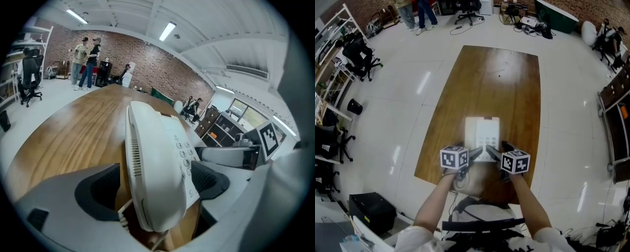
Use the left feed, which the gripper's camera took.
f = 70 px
1. Compare pixel column 94, row 100 with pixel column 98, row 86: which one is closer to the camera? Reply in plain English.
Pixel column 94, row 100 is in front.
2. pixel column 92, row 85 vs pixel column 205, row 66, which is further away
Reply in plain English.
That would be pixel column 205, row 66.
3. what depth is pixel column 119, row 161 at
Reply in plain English.
About 0.13 meters from the camera.
4. Please report the distance between the lens and pixel column 189, row 121. Reply in plain English.
Roughly 3.36 meters from the viewpoint.
